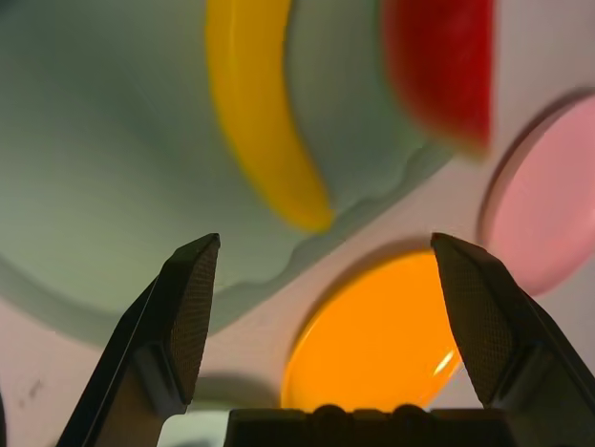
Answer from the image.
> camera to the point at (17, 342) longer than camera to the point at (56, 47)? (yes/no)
yes
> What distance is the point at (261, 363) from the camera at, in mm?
Relative to the camera, the point at (261, 363) sits at a depth of 270mm.
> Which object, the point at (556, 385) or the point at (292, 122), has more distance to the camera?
Of the point at (556, 385) and the point at (292, 122), the one farther from the camera is the point at (292, 122).
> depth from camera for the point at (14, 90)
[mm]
The z-distance from the camera to the point at (14, 90) is 159mm.
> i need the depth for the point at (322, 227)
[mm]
From the viewpoint of this photo, the point at (322, 227) is 232mm away.
